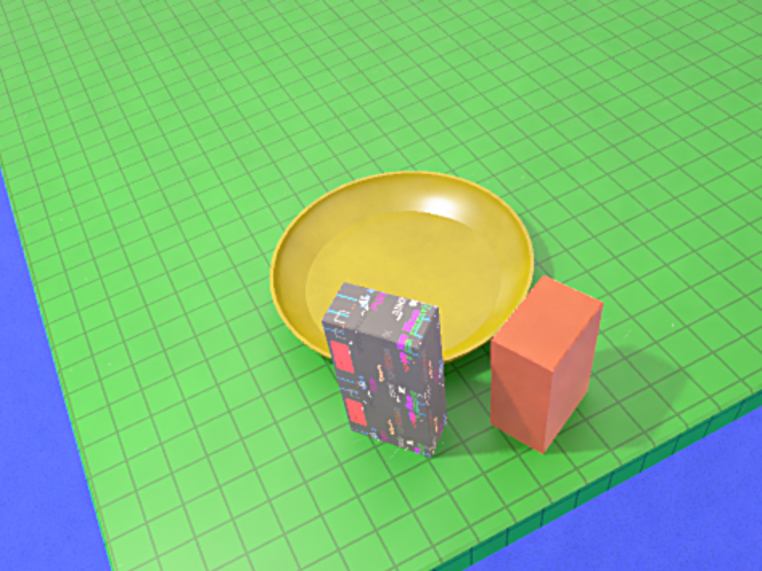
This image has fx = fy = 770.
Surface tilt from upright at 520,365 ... 0°
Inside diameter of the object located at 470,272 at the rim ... 163 mm
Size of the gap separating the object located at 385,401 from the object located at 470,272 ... 5 mm
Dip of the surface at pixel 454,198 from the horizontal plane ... 44°
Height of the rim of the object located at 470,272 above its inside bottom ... 20 mm
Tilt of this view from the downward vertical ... 41°
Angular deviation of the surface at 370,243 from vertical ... 90°
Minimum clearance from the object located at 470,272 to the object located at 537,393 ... 21 mm
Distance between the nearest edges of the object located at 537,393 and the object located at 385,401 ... 24 mm
